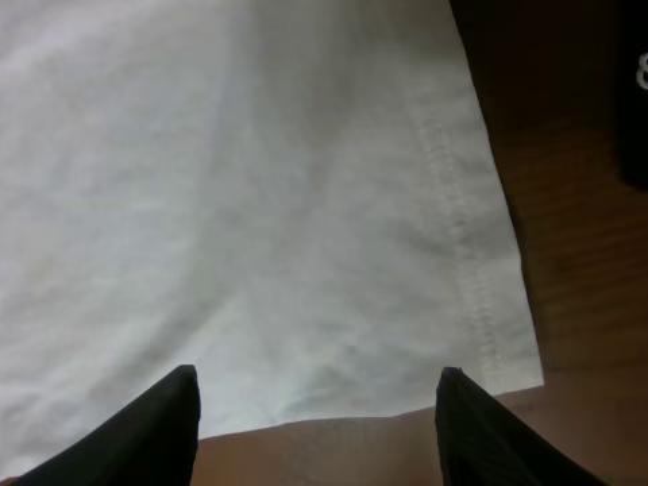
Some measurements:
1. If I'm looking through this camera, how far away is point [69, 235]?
Approximately 18.6 centimeters.
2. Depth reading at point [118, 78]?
Approximately 15.5 centimeters.
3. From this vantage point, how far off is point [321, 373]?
Approximately 19.3 centimeters.
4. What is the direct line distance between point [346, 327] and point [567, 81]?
Approximately 11.6 centimeters.
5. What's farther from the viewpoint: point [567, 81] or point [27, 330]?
Point [27, 330].
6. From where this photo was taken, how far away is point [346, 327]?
Approximately 18.1 centimeters.
